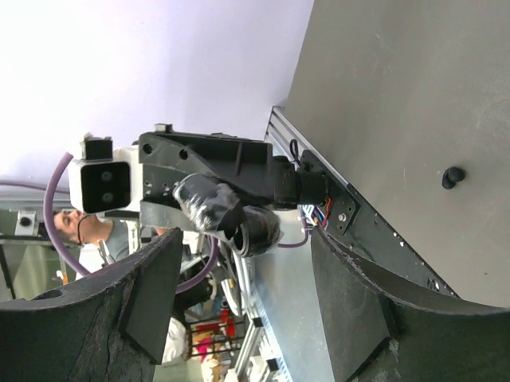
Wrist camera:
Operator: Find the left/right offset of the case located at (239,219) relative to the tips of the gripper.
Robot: 0.4 centimetres left.
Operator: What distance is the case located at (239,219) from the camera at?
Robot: 15.1 centimetres.
